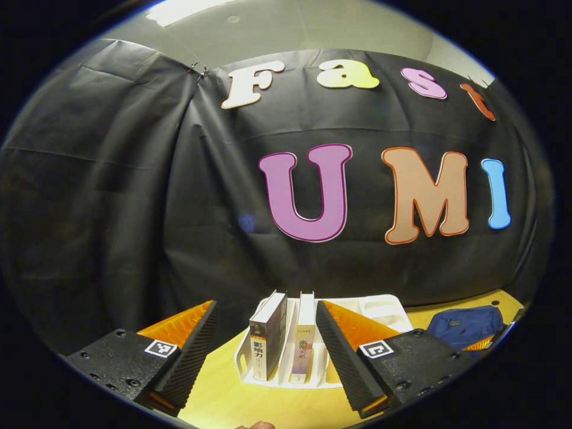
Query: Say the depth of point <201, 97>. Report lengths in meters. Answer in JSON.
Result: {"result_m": 0.762}
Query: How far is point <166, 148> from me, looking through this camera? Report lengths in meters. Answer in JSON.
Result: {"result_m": 0.656}
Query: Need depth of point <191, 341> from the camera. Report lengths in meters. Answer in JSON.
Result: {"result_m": 0.074}
